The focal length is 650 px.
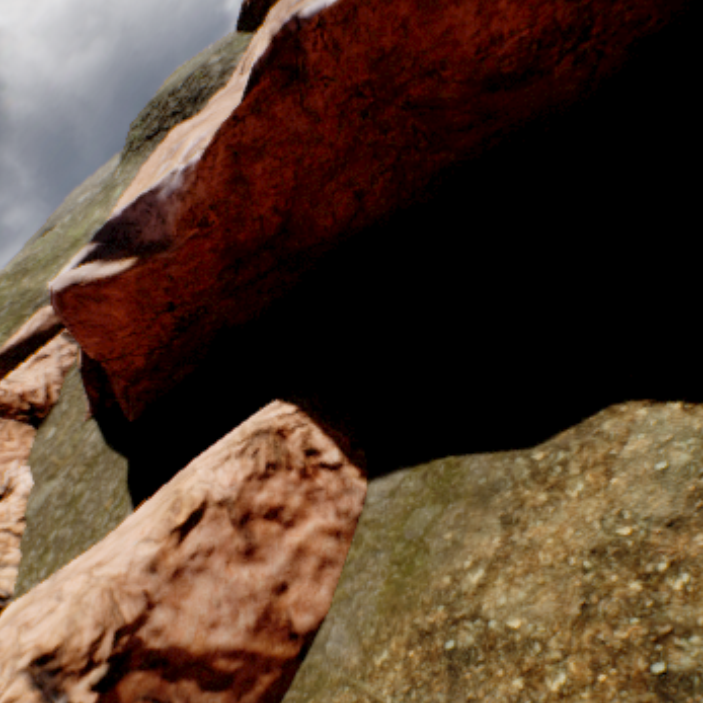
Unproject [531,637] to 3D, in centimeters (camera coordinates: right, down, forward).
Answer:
(260, 419, 949)

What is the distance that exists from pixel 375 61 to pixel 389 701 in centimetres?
1395

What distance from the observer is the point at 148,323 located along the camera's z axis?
21.2m

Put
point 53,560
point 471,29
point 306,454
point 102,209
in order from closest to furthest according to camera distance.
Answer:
point 306,454
point 471,29
point 53,560
point 102,209

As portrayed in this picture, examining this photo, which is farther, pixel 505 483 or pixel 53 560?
pixel 53 560

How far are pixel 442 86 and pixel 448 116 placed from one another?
3.96ft

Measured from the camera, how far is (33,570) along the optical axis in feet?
69.0

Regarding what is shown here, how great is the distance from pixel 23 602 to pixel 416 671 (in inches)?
417

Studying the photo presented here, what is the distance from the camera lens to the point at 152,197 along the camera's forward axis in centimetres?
1895

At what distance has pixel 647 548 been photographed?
937 centimetres

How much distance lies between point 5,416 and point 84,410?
5.61 m

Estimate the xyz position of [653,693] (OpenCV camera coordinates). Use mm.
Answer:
(3713, 4262, 8112)

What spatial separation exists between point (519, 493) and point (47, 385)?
27.1 m

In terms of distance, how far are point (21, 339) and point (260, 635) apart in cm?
3079

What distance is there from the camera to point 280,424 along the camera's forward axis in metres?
14.7

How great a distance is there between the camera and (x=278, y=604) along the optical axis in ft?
40.2

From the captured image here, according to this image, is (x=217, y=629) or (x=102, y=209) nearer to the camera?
(x=217, y=629)

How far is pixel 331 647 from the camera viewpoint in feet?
38.0

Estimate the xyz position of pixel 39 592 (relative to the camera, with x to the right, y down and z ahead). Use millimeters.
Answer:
(-7716, 5953, 15355)

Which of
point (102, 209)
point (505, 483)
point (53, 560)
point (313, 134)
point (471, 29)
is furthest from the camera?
point (102, 209)

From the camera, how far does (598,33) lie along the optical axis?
16.5 meters

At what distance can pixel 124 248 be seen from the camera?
20273 millimetres

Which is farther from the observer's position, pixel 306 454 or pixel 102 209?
pixel 102 209
